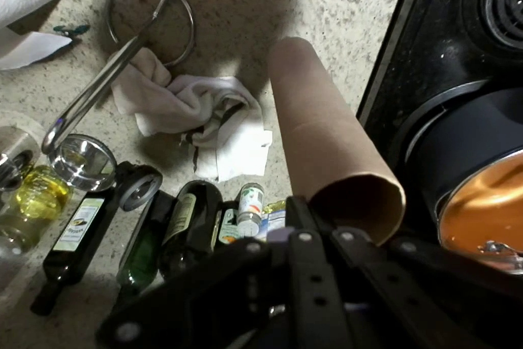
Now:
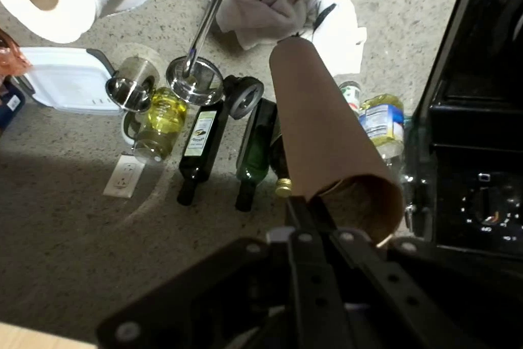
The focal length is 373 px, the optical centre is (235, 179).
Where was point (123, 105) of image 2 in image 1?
out of view
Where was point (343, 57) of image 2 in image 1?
[248, 157]
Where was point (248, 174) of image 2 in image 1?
[131, 279]
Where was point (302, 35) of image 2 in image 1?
[208, 128]
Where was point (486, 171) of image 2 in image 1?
hidden
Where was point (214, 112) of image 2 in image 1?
[101, 200]
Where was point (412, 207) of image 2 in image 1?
hidden
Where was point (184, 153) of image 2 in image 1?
[54, 246]
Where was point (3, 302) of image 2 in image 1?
out of view
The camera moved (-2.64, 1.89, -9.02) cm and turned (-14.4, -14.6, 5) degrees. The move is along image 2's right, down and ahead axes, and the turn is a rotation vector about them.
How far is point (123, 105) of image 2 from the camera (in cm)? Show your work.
In image 1: out of view, so can't triangulate
Depth ≈ 85.1 cm
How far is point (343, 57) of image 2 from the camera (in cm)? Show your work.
In image 1: (248, 157)
Lens distortion: small
Corrected for the turn = (248, 157) rotated by (14.4, 14.6, -5) degrees = (343, 50)
Disparity in y = 50 − 57 = -7 px, too small to triangulate
Depth ≈ 68.7 cm
